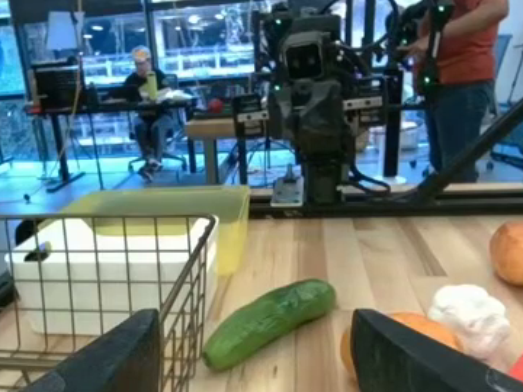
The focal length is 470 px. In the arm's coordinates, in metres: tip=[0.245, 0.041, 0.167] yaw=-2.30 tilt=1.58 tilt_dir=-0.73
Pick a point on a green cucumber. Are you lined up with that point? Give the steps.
Green cucumber: pixel (297, 304)
Where the gripper would land if it went straight down: below the image
Offset right in the image ≈ 0.058 m
Offset up in the image ≈ 0.294 m
Image right, in the arm's axes = (cos(yaw), sin(yaw)) = (cos(-2.30), sin(-2.30)) = (-0.666, -0.746)
Image up, in the arm's axes = (-sin(yaw), cos(yaw)) = (0.746, -0.666)
Move = offset right * image right + offset up * image up = 0.058 * (-0.666, -0.746) + 0.294 * (0.746, -0.666) = (0.181, -0.239) m
Goal = tip + move = (0.245, 0.041) + (0.181, -0.239) = (0.426, -0.198) m
Length of the move = sqrt(0.181^2 + (-0.239)^2) = 0.300 m
Lined up (within 0.02 m)? 0.300 >= 0.02, so no
